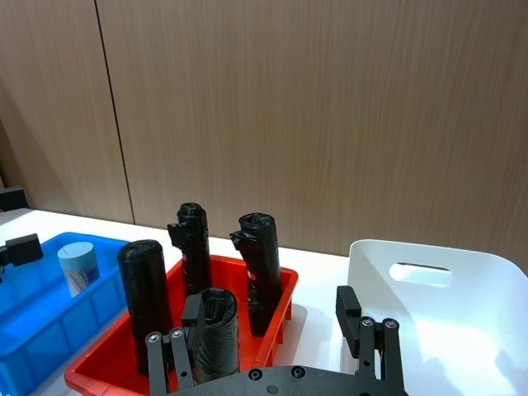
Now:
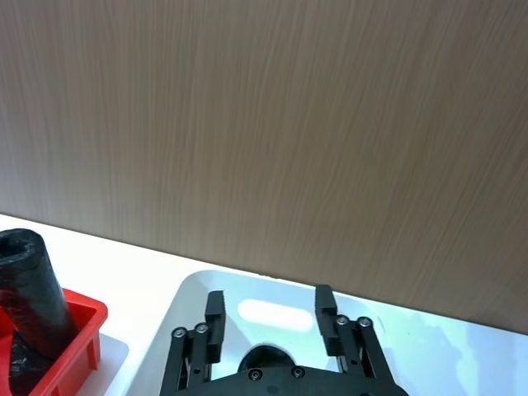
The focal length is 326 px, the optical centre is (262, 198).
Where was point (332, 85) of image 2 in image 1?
[439, 100]
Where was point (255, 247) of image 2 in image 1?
[384, 239]
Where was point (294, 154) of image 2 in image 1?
[413, 157]
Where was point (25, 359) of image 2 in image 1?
[256, 302]
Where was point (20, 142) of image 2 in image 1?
[202, 175]
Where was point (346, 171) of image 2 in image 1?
[459, 165]
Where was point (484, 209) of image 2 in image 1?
out of view
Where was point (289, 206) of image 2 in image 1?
[412, 200]
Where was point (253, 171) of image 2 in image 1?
[379, 175]
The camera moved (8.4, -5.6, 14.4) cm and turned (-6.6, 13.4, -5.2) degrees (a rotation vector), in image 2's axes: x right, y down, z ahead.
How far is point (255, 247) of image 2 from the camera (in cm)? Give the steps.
In image 1: (384, 239)
Lens distortion: small
Without the rotation = (384, 239) rotated by (6.6, -13.4, 5.2) degrees = (300, 207)
Parallax in x = 300 - 255 = 45 px
Pixels from centre = 300 - 262 = 38 px
Depth = (focal length · move right - pixels from centre · move ahead) / parallax = (326 · 8.4 - 38 · 14.4) / 45 = (2738.4 - 547.2) / 45 = 2191.2 / 45 = 48.7 cm
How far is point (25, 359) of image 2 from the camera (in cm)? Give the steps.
In image 1: (256, 302)
Lens distortion: small
Without the rotation = (256, 302) rotated by (6.6, -13.4, 5.2) degrees = (171, 260)
Parallax in x = 171 - 25 = 146 px
Pixels from centre = 171 - 262 = -91 px
Depth = (focal length · move right - pixels from centre · move ahead) / parallax = (326 · 8.4 - (-91) · 14.4) / 146 = (2738.4 - (-1310.4)) / 146 = 4048.8 / 146 = 27.7 cm
